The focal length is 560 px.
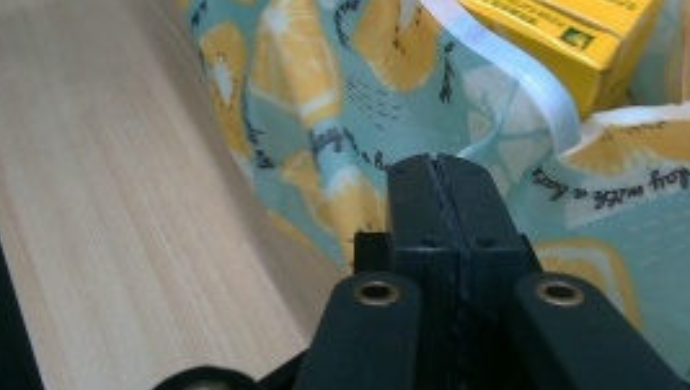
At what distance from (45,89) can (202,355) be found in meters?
0.183

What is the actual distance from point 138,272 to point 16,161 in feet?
0.325

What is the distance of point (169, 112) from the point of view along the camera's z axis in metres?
0.287

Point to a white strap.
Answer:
[484,45]

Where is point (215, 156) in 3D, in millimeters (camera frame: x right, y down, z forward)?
(-60, -19, 268)

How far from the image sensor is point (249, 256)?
0.238 meters

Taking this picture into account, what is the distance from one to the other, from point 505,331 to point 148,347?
7.14 inches

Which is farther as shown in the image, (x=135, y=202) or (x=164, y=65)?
(x=164, y=65)

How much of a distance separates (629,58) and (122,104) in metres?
0.243

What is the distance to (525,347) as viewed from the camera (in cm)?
6.6

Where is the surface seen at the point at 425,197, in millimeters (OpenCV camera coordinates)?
(13, 0, 93)

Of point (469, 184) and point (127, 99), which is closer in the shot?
point (469, 184)

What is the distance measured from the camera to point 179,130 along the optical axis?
0.280 m

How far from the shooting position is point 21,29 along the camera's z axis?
0.338 meters

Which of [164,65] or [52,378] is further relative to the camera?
[164,65]

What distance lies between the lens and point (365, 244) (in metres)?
0.092

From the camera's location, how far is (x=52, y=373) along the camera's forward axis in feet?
0.738

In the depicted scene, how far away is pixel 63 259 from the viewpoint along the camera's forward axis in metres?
0.251
